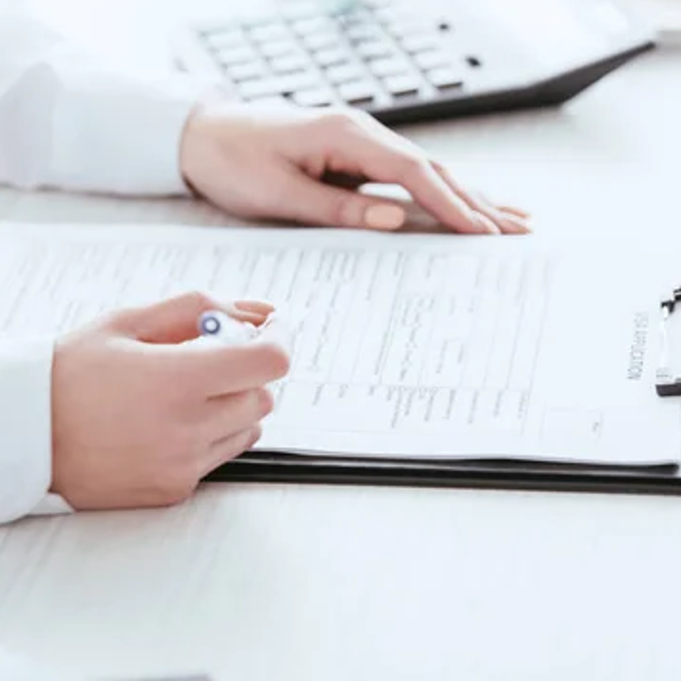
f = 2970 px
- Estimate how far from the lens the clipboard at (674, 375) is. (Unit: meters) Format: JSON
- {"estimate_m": 1.065}
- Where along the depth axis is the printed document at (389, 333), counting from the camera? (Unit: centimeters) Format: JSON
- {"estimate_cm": 110.5}
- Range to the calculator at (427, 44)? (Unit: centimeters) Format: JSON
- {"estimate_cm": 131.8}
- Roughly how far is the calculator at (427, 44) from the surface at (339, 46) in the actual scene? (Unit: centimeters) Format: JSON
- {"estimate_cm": 4.0}
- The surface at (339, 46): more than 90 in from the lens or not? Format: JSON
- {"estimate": false}
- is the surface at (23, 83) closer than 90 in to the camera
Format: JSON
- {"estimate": true}
